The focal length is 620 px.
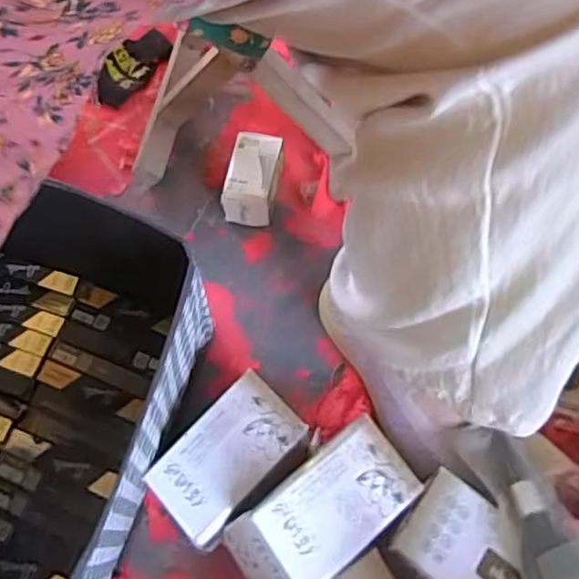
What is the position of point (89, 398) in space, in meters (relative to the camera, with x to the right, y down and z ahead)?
(-0.178, 0.091, 0.567)

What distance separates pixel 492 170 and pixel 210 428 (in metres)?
0.349

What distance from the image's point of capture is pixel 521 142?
225 mm

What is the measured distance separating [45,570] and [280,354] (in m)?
0.257

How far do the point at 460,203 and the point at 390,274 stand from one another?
0.094 metres

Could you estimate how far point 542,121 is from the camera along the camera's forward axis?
0.214 metres

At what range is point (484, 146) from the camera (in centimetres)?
23.7

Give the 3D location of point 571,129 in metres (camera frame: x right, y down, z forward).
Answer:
(0.095, -0.056, 0.211)

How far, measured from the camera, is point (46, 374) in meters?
0.580

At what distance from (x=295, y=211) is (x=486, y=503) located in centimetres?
32.2

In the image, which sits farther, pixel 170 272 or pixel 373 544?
pixel 170 272

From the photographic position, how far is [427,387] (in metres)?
0.492

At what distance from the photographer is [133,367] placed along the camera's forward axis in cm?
57.9

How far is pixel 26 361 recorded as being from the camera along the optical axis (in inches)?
23.10

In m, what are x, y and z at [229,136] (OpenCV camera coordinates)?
(-0.072, -0.185, 0.715)

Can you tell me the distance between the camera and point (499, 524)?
0.498 metres

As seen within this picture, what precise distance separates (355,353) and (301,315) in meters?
0.086

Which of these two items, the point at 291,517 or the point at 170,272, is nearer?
the point at 291,517

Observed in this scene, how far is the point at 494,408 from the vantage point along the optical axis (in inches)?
18.02

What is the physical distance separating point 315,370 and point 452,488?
0.516 feet
